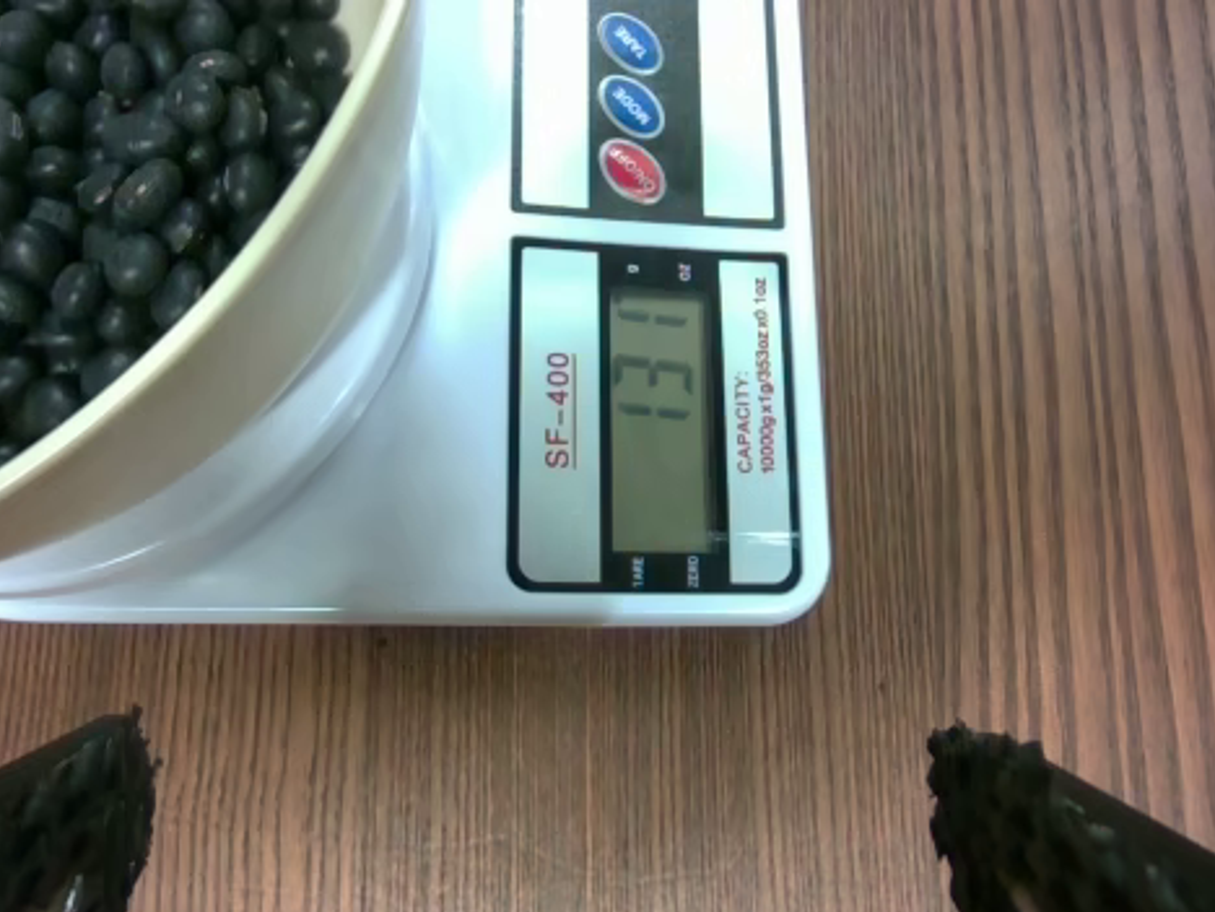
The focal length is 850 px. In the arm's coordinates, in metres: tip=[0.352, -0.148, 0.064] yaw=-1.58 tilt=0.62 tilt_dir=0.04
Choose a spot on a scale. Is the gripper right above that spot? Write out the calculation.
Scale: at (536, 456)
Going straight down, the gripper lands at: (569, 697)
Offset right in the image: about -0.005 m
Offset up in the image: about 0.045 m
Image right, in the arm's axes = (cos(yaw), sin(yaw)) = (cos(-1.58), sin(-1.58)) = (-0.009, -1.000)
Image up, in the arm's axes = (-sin(yaw), cos(yaw)) = (1.000, -0.009)
Move = offset right * image right + offset up * image up = -0.005 * (-0.009, -1.000) + 0.045 * (1.000, -0.009) = (0.045, 0.005) m
Goal = tip + move = (0.352, -0.148) + (0.045, 0.005) = (0.397, -0.143) m
Length of the move = sqrt(0.045^2 + 0.005^2) = 0.045 m
Lined up (within 0.02 m)? 0.045 >= 0.02, so no
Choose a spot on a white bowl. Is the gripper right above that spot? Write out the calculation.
White bowl: at (281, 281)
Going straight down, the gripper lands at: (569, 697)
Offset right in the image: about -0.025 m
Offset up in the image: about 0.049 m
Image right, in the arm's axes = (cos(yaw), sin(yaw)) = (cos(-1.58), sin(-1.58)) = (-0.009, -1.000)
Image up, in the arm's axes = (-sin(yaw), cos(yaw)) = (1.000, -0.009)
Move = offset right * image right + offset up * image up = -0.025 * (-0.009, -1.000) + 0.049 * (1.000, -0.009) = (0.049, 0.025) m
Goal = tip + move = (0.352, -0.148) + (0.049, 0.025) = (0.401, -0.123) m
Length of the move = sqrt(0.049^2 + 0.025^2) = 0.055 m
Lined up (within 0.02 m)? 0.055 >= 0.02, so no
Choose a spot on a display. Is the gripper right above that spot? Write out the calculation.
Display: at (655, 320)
Going straight down, the gripper lands at: (569, 697)
Offset right in the image: about 0.017 m
Offset up in the image: about 0.073 m
Image right, in the arm's axes = (cos(yaw), sin(yaw)) = (cos(-1.58), sin(-1.58)) = (-0.009, -1.000)
Image up, in the arm's axes = (-sin(yaw), cos(yaw)) = (1.000, -0.009)
Move = offset right * image right + offset up * image up = 0.017 * (-0.009, -1.000) + 0.073 * (1.000, -0.009) = (0.073, -0.018) m
Goal = tip + move = (0.352, -0.148) + (0.073, -0.018) = (0.425, -0.166) m
Length of the move = sqrt(0.073^2 + (-0.018)^2) = 0.075 m
Lined up (within 0.02 m)? 0.075 >= 0.02, so no
